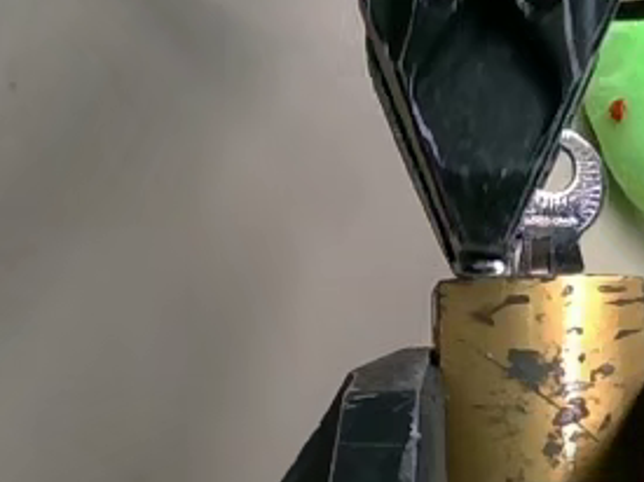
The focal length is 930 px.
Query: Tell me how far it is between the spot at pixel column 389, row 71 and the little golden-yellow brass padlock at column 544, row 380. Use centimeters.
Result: 3.9 cm
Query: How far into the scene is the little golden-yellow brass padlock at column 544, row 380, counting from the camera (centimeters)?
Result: 10.0 cm
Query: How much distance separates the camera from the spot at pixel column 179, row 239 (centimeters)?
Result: 21.6 cm
